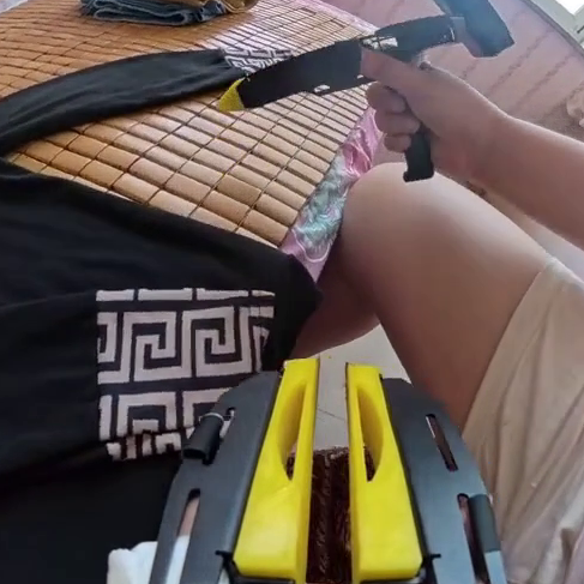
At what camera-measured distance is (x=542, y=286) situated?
0.218m

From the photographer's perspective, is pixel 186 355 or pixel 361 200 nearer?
pixel 186 355

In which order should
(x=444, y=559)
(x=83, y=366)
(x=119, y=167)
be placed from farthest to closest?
(x=119, y=167) > (x=83, y=366) > (x=444, y=559)

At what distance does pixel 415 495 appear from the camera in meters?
0.063

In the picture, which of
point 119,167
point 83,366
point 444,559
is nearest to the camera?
point 444,559

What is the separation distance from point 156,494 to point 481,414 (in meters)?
0.233

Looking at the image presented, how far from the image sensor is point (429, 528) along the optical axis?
5.5 cm

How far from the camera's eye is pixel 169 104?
1.150 feet

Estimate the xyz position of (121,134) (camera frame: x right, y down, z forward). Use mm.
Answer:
(-172, -162, 306)

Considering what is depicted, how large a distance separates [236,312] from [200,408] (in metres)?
0.070

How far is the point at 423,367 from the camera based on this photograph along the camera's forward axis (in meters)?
0.274

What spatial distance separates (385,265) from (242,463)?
26.4 centimetres

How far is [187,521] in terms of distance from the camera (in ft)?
0.206

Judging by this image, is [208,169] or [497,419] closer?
[497,419]

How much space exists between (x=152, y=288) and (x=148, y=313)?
0.070 feet

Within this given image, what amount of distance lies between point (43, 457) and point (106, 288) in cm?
11.7

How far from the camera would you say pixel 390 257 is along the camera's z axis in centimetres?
30.6

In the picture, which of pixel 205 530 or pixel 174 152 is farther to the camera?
pixel 174 152

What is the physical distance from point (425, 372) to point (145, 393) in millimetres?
223

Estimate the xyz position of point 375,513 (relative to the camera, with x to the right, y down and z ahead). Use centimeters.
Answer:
(1.7, 4.7, 6.0)

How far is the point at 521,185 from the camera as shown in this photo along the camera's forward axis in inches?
8.52

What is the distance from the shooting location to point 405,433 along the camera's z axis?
0.264 feet

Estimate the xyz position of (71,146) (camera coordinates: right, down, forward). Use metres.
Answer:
(-0.216, -0.149, 0.284)
